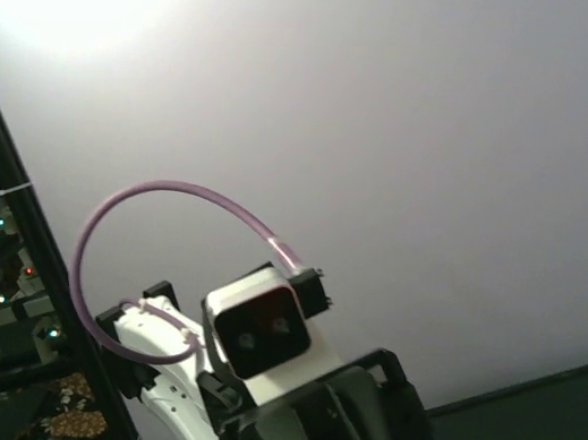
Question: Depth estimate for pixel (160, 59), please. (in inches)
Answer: 26.4

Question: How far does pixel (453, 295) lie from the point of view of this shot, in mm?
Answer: 826

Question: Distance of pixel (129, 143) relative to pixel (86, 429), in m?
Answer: 0.605

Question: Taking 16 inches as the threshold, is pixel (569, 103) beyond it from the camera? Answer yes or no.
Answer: yes

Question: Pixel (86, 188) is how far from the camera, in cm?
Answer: 71.3

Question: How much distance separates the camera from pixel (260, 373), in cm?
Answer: 23.9

